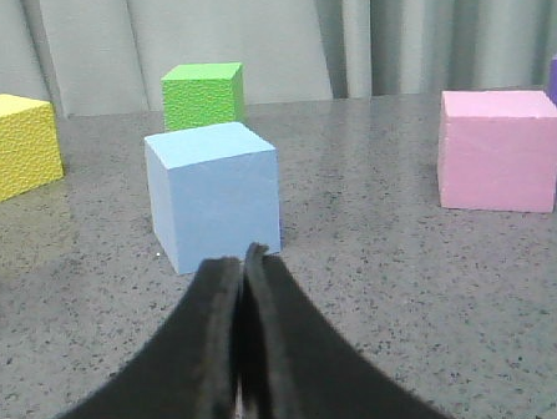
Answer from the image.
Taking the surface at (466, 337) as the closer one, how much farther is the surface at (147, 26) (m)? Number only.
0.333

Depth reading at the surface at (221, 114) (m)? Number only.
0.498

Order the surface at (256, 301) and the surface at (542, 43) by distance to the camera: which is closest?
surface at (256, 301)

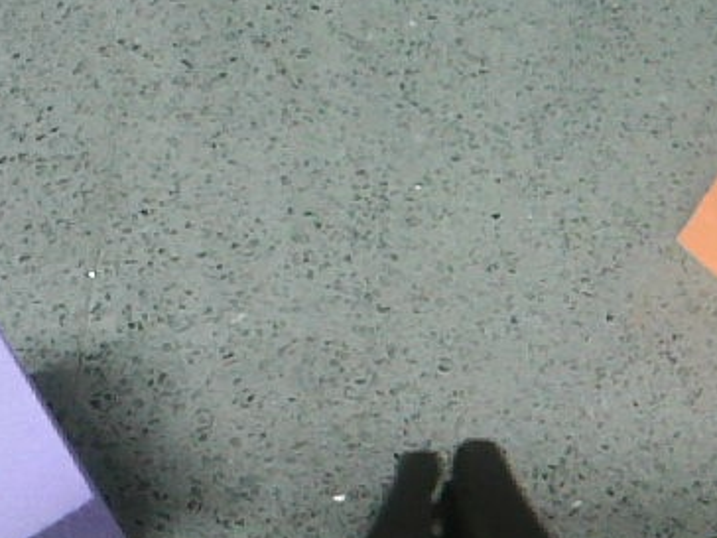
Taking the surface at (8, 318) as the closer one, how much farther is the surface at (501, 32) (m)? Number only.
0.060

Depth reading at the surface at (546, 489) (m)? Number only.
0.269

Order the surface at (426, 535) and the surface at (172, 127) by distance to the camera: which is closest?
surface at (426, 535)

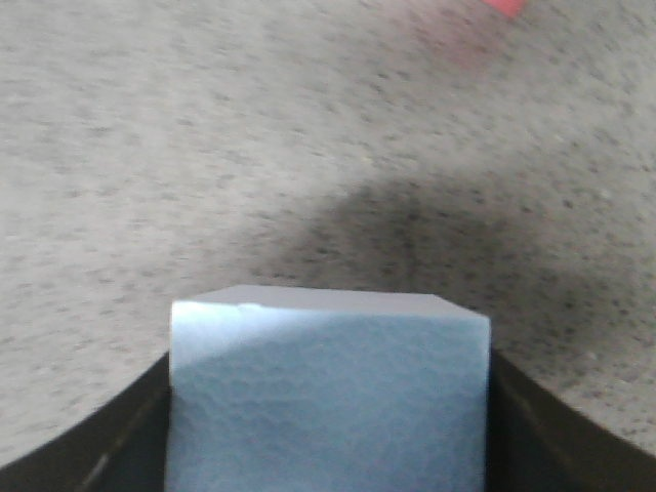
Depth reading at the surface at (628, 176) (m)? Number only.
0.180

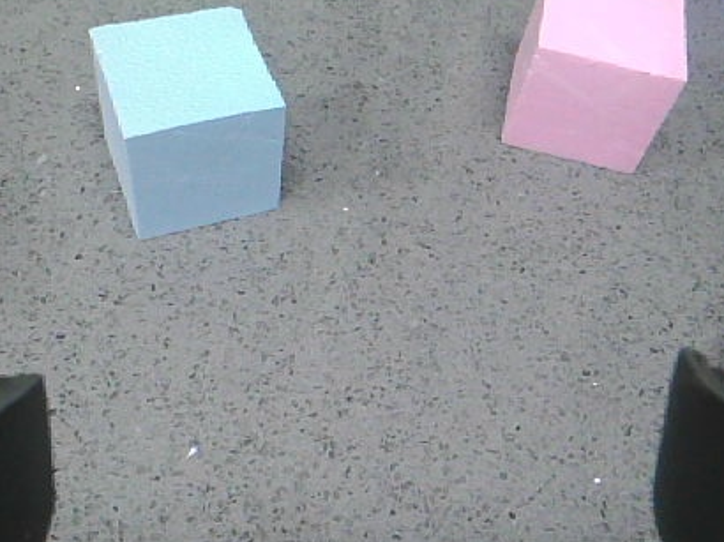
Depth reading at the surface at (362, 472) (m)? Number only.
0.302

